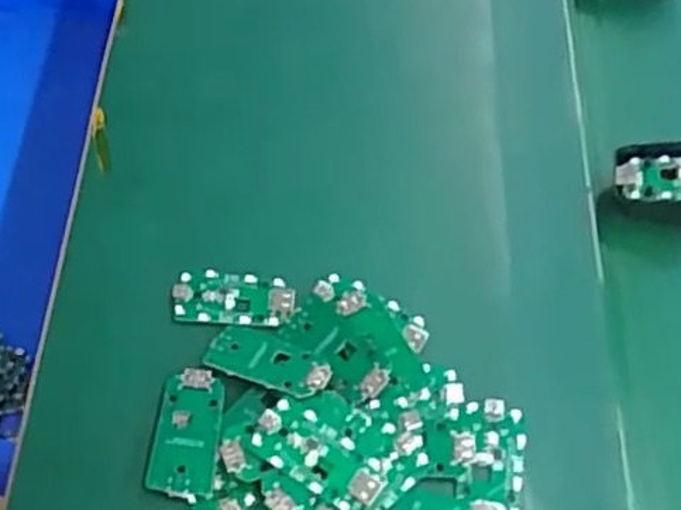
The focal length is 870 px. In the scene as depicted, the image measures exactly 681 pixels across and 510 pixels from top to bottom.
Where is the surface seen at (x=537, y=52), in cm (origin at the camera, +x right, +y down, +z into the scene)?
(11.7, -12.1, 55.5)

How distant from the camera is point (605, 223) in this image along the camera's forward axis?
55.1 centimetres

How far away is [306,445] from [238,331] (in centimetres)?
7.7

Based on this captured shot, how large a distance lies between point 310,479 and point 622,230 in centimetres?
25.9

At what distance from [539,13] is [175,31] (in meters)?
0.239

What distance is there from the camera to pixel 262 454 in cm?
41.1

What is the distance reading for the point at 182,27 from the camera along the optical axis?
60.8 centimetres

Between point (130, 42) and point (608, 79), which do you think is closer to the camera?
point (130, 42)

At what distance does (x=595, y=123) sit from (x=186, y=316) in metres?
0.378

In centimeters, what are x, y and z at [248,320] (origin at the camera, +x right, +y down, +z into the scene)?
(-4.9, 3.5, 46.1)

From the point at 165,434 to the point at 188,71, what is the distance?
26.9cm

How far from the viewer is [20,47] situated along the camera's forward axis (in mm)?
1108

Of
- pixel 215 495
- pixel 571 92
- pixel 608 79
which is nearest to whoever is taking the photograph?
pixel 215 495

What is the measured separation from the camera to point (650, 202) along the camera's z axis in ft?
1.723

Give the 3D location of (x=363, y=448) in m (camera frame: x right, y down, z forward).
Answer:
(0.010, 0.093, 0.417)

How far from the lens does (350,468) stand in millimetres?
411

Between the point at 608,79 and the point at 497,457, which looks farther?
the point at 608,79

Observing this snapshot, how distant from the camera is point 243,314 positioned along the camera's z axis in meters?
0.462

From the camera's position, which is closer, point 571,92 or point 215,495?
point 215,495

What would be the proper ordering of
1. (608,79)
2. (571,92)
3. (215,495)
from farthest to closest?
(608,79)
(571,92)
(215,495)

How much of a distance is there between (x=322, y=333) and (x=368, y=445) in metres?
0.067

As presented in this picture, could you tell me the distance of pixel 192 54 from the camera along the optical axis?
0.592 metres

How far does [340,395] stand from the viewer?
0.436m
